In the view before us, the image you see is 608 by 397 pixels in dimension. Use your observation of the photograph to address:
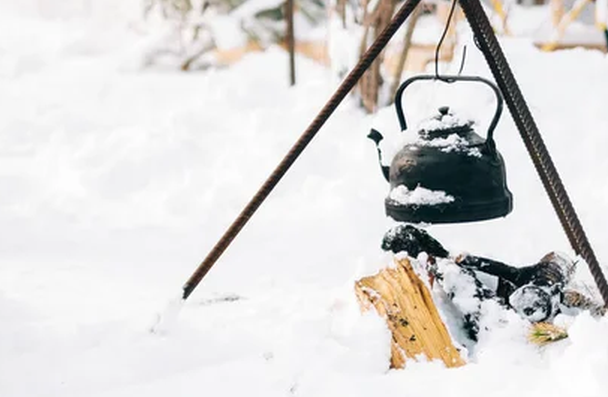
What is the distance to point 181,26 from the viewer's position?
36.3 feet

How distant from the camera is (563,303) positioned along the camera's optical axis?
335cm

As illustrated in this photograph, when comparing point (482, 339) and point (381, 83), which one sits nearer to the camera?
point (482, 339)

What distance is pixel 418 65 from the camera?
316 inches

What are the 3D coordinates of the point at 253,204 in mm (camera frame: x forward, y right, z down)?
(3169, -167, 20)

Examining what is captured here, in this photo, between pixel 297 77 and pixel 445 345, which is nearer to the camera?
pixel 445 345

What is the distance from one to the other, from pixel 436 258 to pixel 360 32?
3.47 meters

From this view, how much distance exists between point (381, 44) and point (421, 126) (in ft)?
1.18

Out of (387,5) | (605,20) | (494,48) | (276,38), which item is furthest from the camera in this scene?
(276,38)

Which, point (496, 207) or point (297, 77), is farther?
point (297, 77)

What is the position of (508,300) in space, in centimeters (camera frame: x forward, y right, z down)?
(335, 72, 36)

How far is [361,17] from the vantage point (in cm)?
673

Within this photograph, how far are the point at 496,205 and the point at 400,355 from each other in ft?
1.87

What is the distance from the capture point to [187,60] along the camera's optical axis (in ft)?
35.0

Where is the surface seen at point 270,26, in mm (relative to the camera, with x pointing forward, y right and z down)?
(10754, -381, -1949)

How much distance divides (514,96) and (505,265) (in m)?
0.85

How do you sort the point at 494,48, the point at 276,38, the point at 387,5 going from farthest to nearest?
the point at 276,38, the point at 387,5, the point at 494,48

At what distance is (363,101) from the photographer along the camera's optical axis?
22.1 ft

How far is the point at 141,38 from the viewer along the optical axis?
12228 mm

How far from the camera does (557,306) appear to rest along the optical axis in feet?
10.8

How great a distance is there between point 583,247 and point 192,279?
131 centimetres

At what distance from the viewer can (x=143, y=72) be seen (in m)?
10.5

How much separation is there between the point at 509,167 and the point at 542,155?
2.58m
